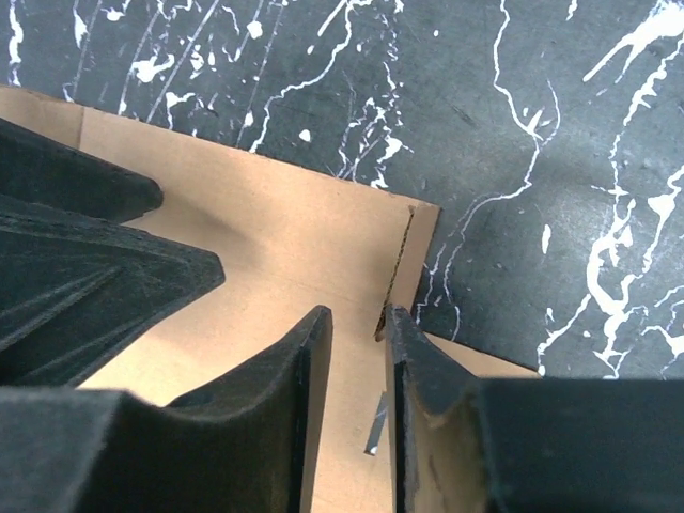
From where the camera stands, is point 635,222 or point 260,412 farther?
point 635,222

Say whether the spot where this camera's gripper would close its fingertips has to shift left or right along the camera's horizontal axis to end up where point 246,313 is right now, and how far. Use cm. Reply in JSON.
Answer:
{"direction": "left", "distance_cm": 4.6}

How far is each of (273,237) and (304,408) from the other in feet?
0.338

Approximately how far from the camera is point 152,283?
0.487 feet

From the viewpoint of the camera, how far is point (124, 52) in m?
0.217

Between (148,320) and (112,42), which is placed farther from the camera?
(112,42)

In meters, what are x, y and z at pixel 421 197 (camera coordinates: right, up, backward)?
(0.031, 0.023, -0.177)

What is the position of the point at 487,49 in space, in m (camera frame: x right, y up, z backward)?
(0.053, 0.075, -0.163)

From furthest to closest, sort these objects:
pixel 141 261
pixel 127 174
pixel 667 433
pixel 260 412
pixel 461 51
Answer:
pixel 127 174, pixel 461 51, pixel 141 261, pixel 260 412, pixel 667 433

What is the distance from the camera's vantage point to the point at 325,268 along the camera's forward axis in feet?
0.634

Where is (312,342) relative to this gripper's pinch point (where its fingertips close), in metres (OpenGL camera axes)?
(-0.012, -0.004, 0.025)

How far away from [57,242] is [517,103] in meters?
0.151

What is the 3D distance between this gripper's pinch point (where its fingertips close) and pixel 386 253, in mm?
42

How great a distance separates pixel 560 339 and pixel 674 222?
56mm

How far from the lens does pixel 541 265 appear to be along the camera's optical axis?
0.165 meters

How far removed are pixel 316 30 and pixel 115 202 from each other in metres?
0.110

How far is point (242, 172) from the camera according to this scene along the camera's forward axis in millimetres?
202

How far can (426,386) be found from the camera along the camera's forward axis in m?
0.078

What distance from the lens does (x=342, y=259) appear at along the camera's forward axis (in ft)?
0.624

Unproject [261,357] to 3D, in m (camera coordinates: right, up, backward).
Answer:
(-0.017, -0.022, -0.100)

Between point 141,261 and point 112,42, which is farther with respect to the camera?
point 112,42

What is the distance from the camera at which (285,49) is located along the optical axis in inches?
7.48

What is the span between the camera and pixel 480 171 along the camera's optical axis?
0.169 m

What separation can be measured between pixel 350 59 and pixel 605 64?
0.303 feet

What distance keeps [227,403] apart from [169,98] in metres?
0.177

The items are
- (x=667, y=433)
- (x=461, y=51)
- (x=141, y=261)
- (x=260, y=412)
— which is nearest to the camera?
(x=667, y=433)

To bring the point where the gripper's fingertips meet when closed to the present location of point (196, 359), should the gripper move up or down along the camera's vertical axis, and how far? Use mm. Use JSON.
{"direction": "down", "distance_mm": 29}
